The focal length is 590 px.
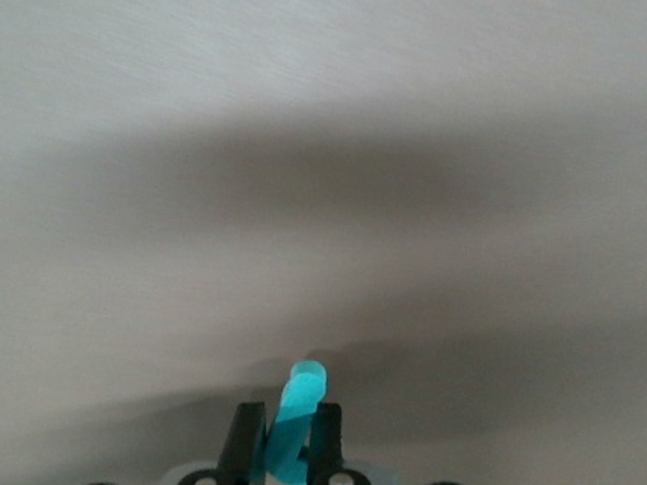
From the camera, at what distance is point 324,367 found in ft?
0.544

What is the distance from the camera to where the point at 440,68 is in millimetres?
147

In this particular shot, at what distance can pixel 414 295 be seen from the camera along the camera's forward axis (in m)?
0.162

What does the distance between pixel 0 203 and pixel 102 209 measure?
0.026 metres

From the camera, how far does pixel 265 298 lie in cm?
16.1

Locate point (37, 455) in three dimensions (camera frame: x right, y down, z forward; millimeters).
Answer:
(-82, 61, 170)

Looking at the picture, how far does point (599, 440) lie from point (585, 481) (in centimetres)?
1.4

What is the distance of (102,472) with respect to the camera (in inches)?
6.76

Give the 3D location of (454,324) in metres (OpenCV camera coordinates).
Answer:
(0.036, 0.023, 0.164)

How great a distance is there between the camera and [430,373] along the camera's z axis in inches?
6.59

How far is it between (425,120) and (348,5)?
35 millimetres

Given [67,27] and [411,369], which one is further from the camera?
[411,369]

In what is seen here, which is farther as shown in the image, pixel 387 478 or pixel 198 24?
pixel 387 478

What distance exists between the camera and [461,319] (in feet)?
0.537

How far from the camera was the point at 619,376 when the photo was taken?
16.9cm

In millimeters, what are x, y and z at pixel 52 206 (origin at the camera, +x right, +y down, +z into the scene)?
(-71, -10, 153)

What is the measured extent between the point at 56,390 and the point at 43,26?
0.321 ft

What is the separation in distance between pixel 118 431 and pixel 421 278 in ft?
0.315

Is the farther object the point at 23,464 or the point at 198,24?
the point at 23,464

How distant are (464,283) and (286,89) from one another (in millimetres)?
71

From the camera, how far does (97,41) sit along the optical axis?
0.143 m
